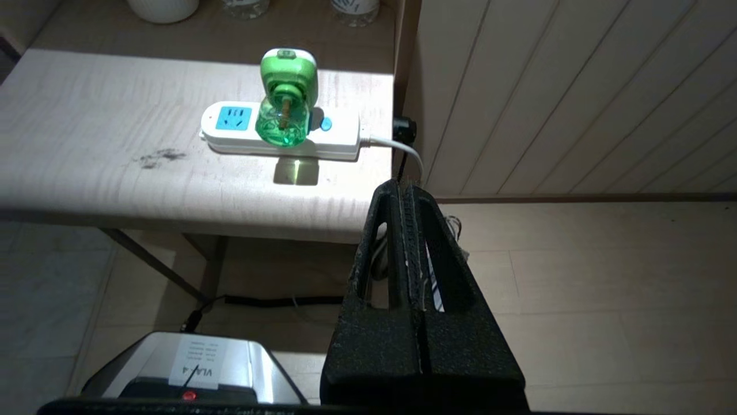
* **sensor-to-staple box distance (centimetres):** not in this picture
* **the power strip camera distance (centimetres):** 38
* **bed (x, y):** bed not found
